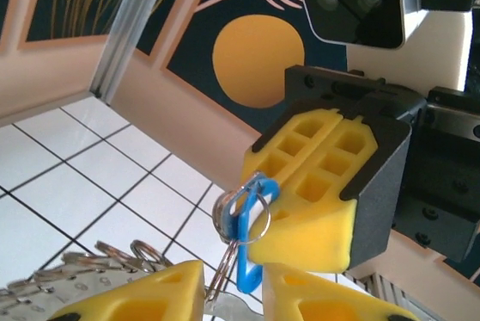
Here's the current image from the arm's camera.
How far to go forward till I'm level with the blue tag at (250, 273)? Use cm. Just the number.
2.2

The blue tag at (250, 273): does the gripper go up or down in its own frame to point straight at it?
down

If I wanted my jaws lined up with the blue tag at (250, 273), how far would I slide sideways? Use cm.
right 0.6

